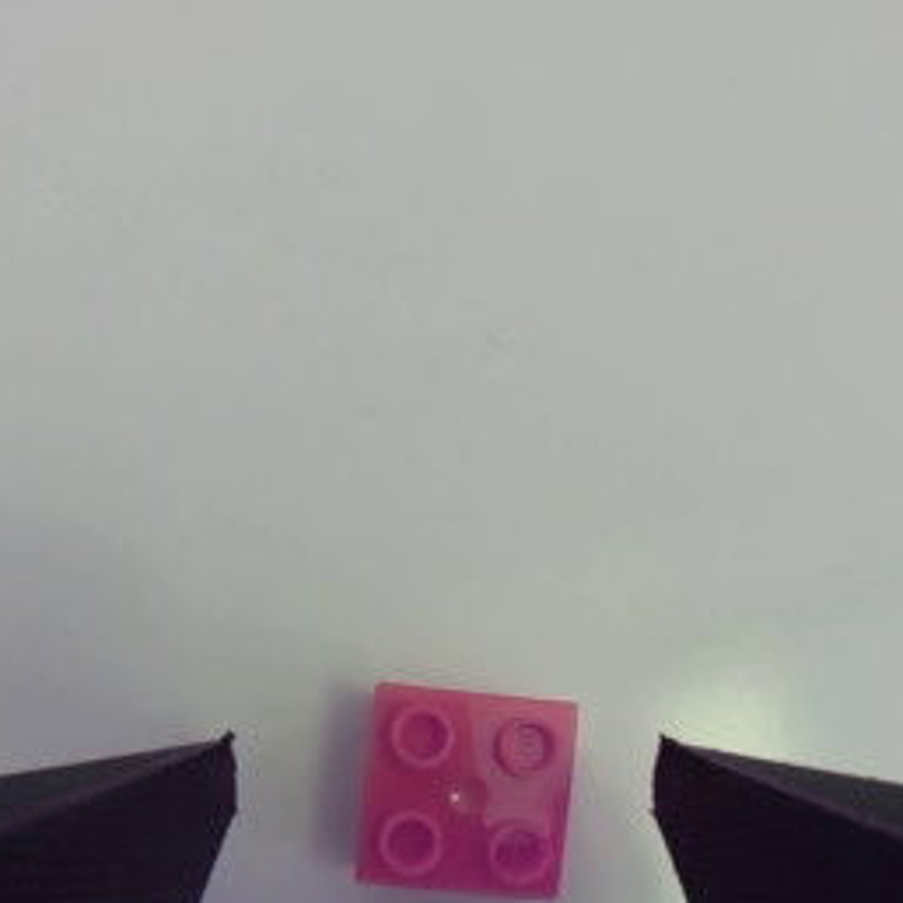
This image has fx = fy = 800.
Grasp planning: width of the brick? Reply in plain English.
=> Just about 31mm.
